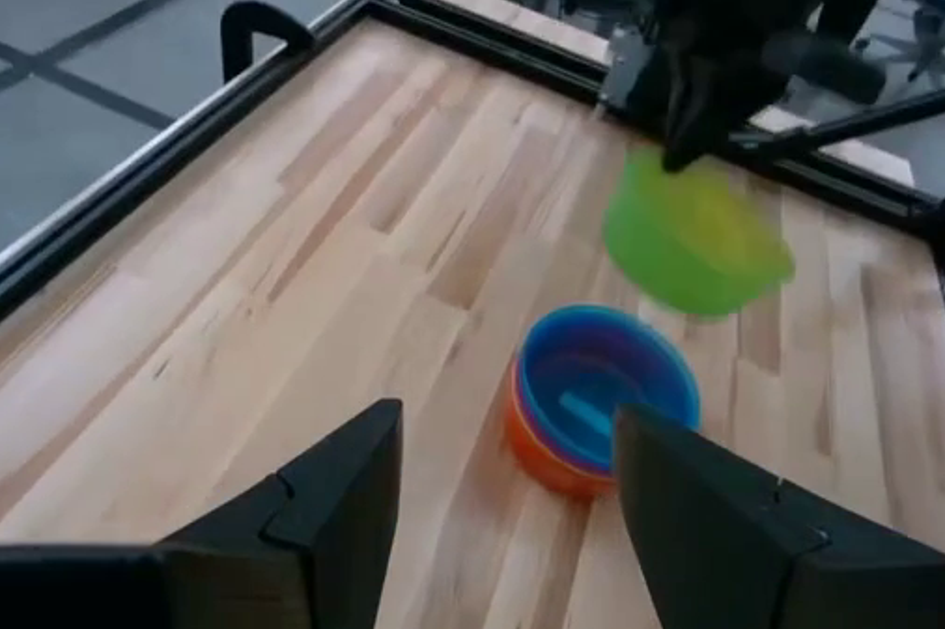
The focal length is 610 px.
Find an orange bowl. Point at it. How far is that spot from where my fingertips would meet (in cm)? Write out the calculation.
Where the fingertips would meet: at (519, 432), depth ≈ 11.0 cm
Orange bowl: at (564, 478), depth ≈ 39.1 cm
Forward = object depth - fingertip depth = 39.1 - 11.0 = 28.1 cm
Right of the fingertips ≈ 5.5 cm
Down from the fingertips ≈ 7.9 cm
Total distance = sqrt(forward^2 + right^2 + down^2) = sqrt(28.1^2 + 5.5^2 + 7.9^2) = 29.7 cm
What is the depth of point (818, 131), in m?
0.661
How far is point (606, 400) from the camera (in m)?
0.403
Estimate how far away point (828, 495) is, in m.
0.451
